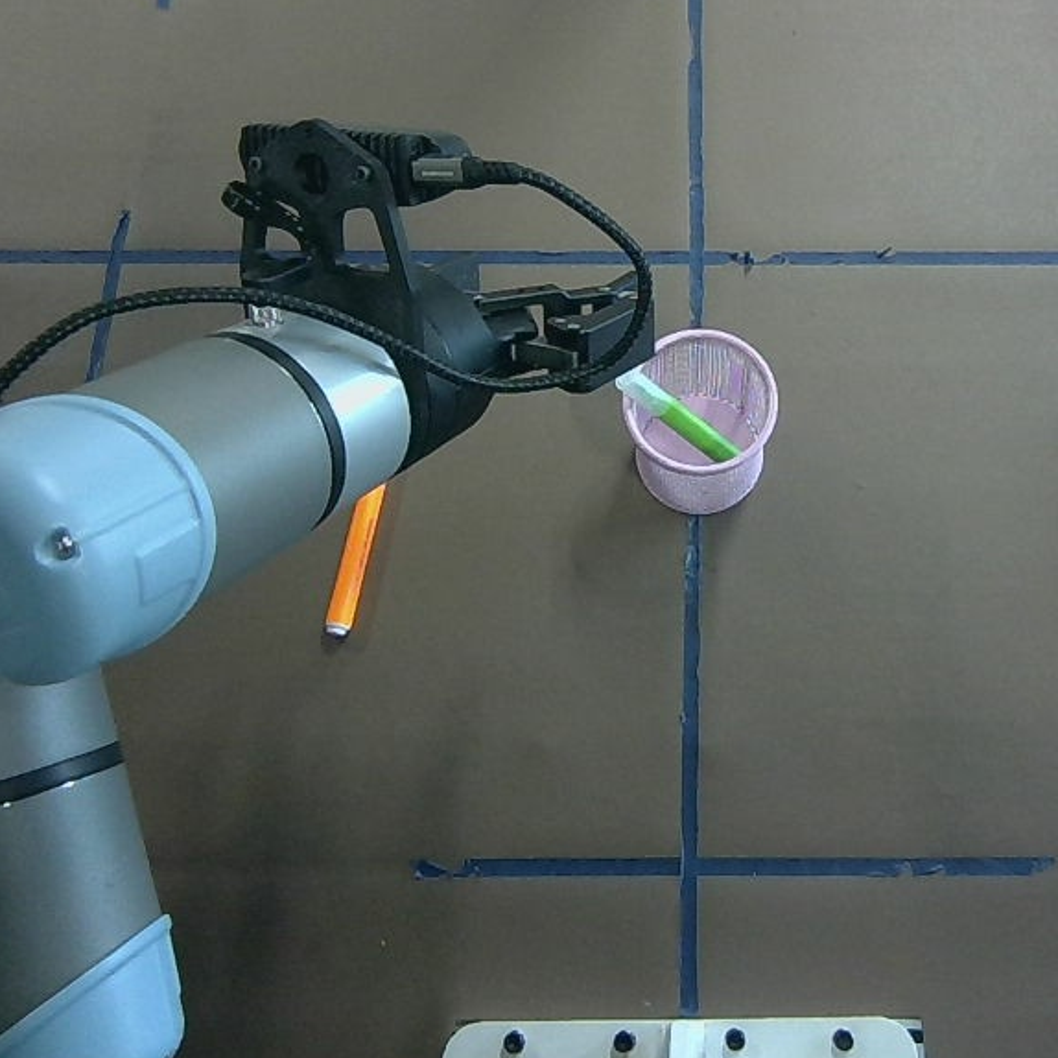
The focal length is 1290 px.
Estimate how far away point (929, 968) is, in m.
0.737
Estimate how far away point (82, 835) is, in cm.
41.6
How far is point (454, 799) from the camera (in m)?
0.768
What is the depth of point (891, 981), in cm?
73.5
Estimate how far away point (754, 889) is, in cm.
75.4
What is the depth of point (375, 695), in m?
0.790
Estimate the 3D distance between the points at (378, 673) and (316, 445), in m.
0.415
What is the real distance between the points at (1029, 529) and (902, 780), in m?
0.180
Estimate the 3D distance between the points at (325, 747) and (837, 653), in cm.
31.7
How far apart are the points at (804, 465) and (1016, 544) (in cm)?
14.5
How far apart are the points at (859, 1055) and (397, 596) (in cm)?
38.3
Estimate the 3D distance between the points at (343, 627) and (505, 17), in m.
0.468
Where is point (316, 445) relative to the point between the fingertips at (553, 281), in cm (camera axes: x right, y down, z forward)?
-4.9, 7.4, -21.2
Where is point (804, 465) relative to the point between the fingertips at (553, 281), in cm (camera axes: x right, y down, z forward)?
13.6, 9.9, 21.9
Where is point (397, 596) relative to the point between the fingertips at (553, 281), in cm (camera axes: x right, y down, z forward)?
-12.4, 18.0, 18.7
